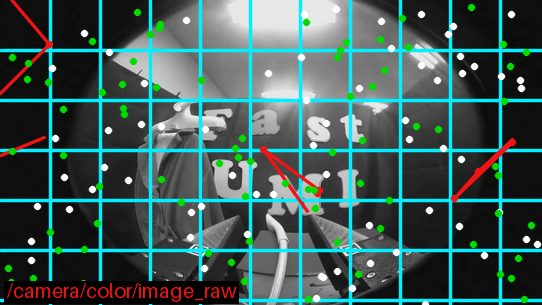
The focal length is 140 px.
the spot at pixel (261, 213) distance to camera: 31.0 inches
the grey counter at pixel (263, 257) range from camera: 12.0 inches
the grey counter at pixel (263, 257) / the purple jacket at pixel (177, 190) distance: 13.1 inches
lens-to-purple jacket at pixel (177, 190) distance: 12.0 inches
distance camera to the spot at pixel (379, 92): 73.3 inches
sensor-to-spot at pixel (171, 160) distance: 12.8 inches
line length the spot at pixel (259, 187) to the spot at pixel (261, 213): 7.1 inches
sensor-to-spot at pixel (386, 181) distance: 24.8 inches
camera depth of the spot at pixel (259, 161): 34.9 inches
